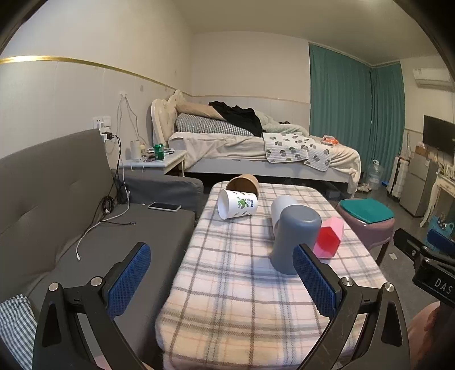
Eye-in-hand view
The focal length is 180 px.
> Leave the rightmost of the two items and take the other. Which one gets taken, the white cup at (x=233, y=203) or the phone?
the phone
> Should the photographer's focus distance for the phone be set nearer or farther compared with that for the brown paper cup at (x=245, y=183)?
farther
> Shifting the brown paper cup at (x=245, y=183) which way, left or right in the camera view, would widen the horizontal gap between it and the phone?
right
> Say someone nudges the teal cushion at (x=370, y=211) straight toward the middle of the picture. Would it slide left or right?
left
> Which side of the image is free of the teal cushion at (x=370, y=211), right or left?
left
